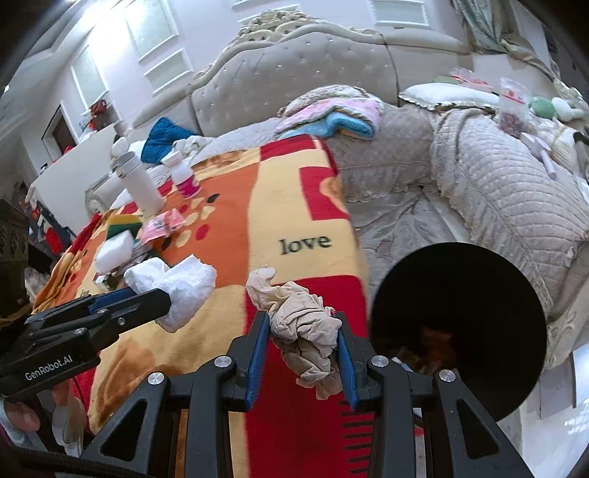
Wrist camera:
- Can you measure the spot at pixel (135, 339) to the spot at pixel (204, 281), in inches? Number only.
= 7.0
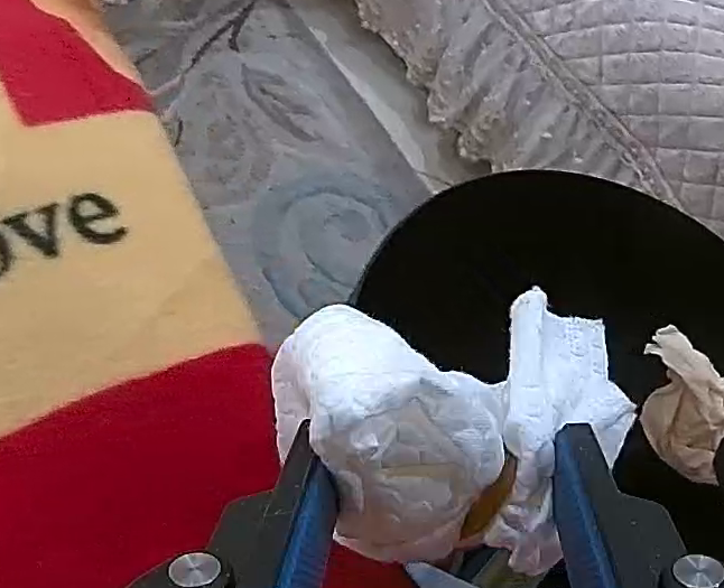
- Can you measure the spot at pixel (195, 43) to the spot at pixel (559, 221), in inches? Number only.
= 33.4
